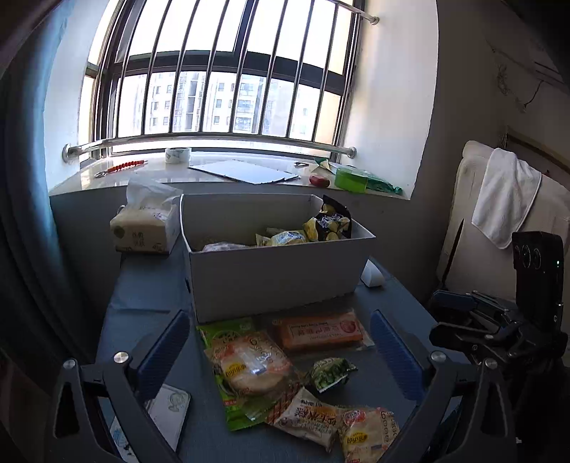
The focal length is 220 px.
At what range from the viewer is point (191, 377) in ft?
0.681

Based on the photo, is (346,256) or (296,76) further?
(296,76)

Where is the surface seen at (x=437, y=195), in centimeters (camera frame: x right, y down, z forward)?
(66.3, -21.9, 73.9)

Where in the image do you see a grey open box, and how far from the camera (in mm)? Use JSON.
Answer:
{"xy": [270, 281], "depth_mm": 287}

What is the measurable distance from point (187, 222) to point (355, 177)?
460mm

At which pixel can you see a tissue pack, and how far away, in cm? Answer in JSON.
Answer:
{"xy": [144, 228], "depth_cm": 36.1}

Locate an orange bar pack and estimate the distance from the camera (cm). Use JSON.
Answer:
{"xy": [320, 331], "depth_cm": 28.8}

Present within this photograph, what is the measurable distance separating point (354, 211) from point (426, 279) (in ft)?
2.609

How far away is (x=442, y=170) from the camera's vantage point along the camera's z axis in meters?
0.677

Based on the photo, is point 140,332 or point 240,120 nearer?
point 140,332

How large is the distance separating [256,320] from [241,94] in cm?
86.8

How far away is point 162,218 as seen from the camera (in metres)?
0.373

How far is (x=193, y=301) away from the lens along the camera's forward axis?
26.1 cm

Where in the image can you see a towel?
(505, 199)

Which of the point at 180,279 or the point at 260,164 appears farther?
the point at 260,164

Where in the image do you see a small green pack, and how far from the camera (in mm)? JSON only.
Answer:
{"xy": [329, 372], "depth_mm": 208}

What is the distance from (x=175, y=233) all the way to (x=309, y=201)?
307 millimetres

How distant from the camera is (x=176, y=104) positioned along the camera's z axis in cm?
67.6

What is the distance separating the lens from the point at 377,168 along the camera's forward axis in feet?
2.850

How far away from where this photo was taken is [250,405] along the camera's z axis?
179 mm

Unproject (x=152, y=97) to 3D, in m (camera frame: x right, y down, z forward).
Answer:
(-0.525, -0.612, 0.622)

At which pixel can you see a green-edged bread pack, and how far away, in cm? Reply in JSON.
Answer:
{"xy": [245, 366], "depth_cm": 20.7}

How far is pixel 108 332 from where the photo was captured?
21.9 cm
